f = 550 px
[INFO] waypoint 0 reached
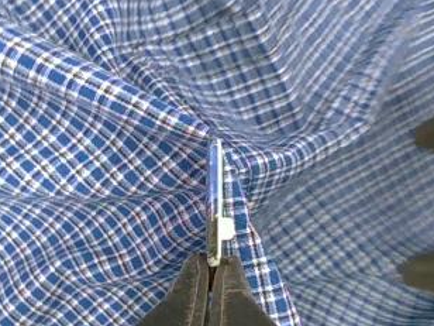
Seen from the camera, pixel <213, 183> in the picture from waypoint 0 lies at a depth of 5.7 inches.
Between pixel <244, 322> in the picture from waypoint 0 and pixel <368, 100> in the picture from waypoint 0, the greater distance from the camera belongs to pixel <368, 100> in the picture from waypoint 0.
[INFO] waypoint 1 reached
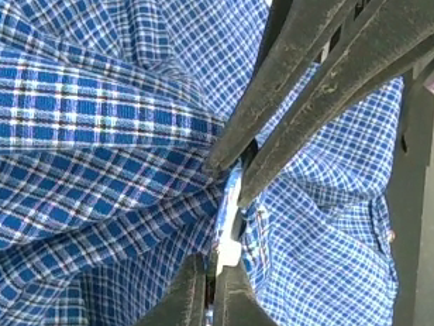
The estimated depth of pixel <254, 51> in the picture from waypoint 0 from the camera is 10.2 inches.
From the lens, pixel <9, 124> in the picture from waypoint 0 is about 8.1 inches away.
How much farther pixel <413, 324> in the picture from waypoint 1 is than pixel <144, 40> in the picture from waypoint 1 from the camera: 6.0 inches.
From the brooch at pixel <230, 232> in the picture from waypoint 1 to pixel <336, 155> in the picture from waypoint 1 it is 8.8 inches.
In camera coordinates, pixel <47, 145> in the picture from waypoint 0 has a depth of 8.2 inches.
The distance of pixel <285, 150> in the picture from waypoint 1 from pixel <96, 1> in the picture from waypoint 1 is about 7.2 inches.
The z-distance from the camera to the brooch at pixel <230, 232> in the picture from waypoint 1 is 5.2 inches.
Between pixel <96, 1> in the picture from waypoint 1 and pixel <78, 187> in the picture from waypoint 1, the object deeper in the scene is pixel <96, 1> in the picture from waypoint 1.
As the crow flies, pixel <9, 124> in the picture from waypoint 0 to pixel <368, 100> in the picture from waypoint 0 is 6.3 inches.
